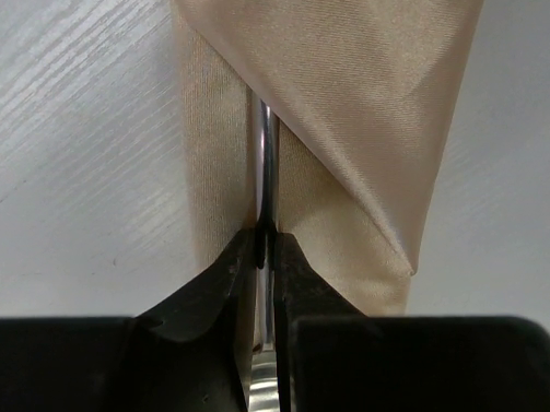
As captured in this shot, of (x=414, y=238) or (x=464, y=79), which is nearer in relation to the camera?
(x=464, y=79)

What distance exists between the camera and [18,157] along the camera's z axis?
13.9cm

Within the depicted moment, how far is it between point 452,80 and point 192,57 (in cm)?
8.2

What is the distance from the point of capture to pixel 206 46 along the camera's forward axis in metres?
0.12

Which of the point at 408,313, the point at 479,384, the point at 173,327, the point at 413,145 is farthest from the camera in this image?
the point at 408,313

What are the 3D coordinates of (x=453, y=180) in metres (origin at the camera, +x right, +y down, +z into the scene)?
(0.069, -0.010, 0.162)

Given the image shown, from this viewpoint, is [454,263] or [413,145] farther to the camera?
[454,263]

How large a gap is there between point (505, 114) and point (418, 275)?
0.254ft

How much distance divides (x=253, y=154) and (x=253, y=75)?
0.03 metres

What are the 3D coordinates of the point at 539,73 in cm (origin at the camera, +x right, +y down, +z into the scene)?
(9.0, -4.5, 14.1)

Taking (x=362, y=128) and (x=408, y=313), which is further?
(x=408, y=313)

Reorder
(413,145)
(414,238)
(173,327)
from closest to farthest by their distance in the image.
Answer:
(173,327)
(413,145)
(414,238)

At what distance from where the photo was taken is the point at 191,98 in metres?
0.13

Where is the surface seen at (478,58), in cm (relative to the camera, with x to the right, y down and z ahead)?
(6.7, -4.8, 13.6)

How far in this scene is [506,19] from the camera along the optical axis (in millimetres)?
130

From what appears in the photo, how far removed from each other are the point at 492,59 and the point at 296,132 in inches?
2.72

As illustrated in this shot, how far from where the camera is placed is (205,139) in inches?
5.51

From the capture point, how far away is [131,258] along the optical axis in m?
0.17

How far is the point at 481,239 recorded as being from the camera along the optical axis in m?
0.18

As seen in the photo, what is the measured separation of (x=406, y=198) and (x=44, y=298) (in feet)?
0.48

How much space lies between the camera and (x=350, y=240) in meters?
0.16

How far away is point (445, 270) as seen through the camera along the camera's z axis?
18.9cm

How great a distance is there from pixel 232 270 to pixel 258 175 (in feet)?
0.17
